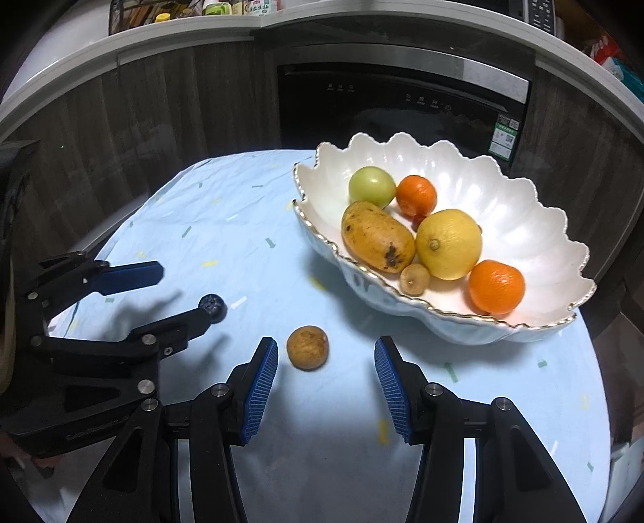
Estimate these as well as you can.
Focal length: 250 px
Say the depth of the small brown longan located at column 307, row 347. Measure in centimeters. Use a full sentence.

The z-distance from the camera to the small brown longan located at column 307, row 347 is 13.7 cm.

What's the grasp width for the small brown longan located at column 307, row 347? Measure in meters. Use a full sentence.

From the image, the width of the small brown longan located at column 307, row 347 is estimated at 0.025 m.

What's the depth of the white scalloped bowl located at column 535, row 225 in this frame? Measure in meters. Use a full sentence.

Measured from the camera, the white scalloped bowl located at column 535, row 225 is 0.197 m away.

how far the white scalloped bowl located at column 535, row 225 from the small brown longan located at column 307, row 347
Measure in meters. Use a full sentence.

As the crow flies, the white scalloped bowl located at column 535, row 225 to the small brown longan located at column 307, row 347 is 0.269 m.

